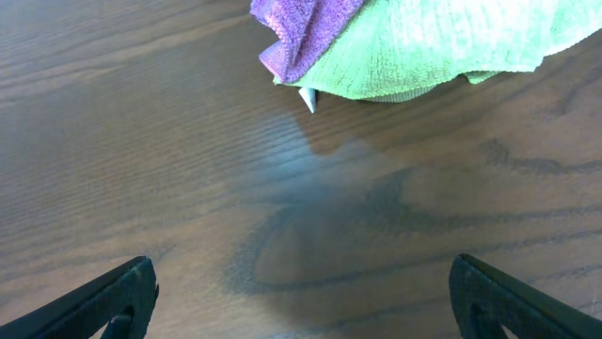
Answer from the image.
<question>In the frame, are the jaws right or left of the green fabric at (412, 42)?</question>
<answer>left</answer>
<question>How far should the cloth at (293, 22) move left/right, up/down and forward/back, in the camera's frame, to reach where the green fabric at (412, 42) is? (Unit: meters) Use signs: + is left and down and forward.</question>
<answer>[-0.063, 0.016, -0.010]</answer>
